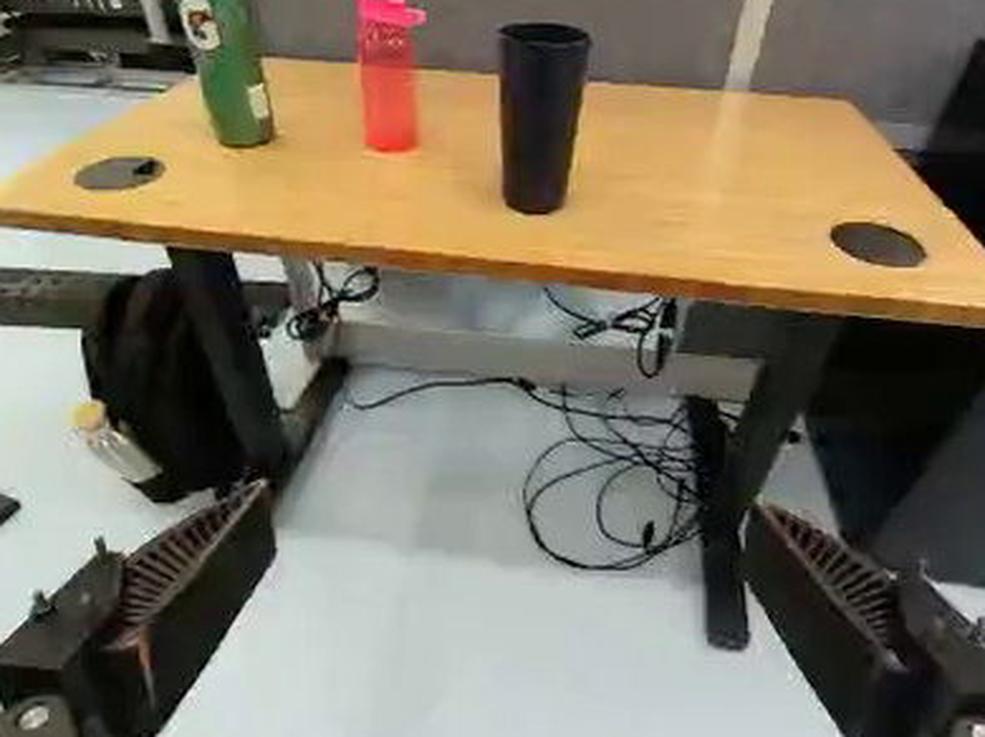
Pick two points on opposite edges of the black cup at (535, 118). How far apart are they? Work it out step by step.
Actual size ~ 7.3 cm
Endpoints: (501, 118), (577, 118)
Size in pixels = 577 - 501 = 76 px
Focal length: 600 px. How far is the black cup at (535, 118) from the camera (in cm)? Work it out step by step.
Distance from the camera = focal length * actual size / size in pixels = 600 * 7.3 / 76 = 57.6 cm
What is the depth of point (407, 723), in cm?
90.6
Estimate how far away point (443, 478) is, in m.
1.25
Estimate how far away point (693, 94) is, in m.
0.99
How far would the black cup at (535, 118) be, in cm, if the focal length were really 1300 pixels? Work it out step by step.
Distance from the camera = focal length * actual size / size in pixels = 1300 * 7.3 / 76 = 124.9 cm
